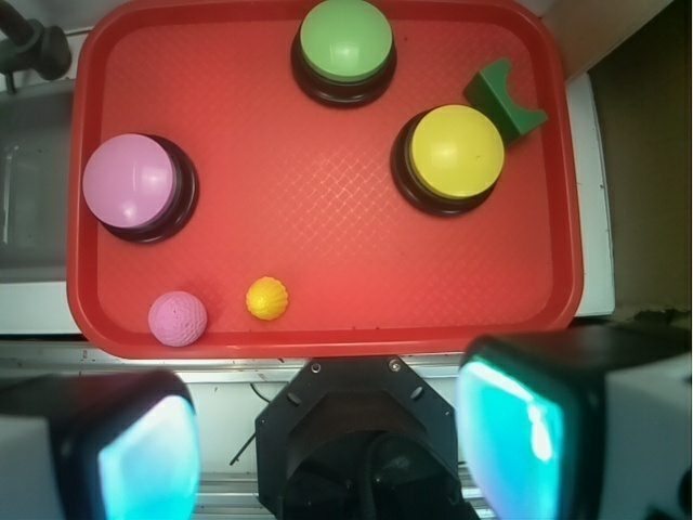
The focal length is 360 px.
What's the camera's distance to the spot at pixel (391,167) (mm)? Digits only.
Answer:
293
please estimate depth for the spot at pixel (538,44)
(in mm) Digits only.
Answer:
297
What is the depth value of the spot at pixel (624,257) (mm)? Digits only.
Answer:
309
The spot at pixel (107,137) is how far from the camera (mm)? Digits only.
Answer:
291
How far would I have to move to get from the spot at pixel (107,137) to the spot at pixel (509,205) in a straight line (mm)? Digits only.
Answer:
344
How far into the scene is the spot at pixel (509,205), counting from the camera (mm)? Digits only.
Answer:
295
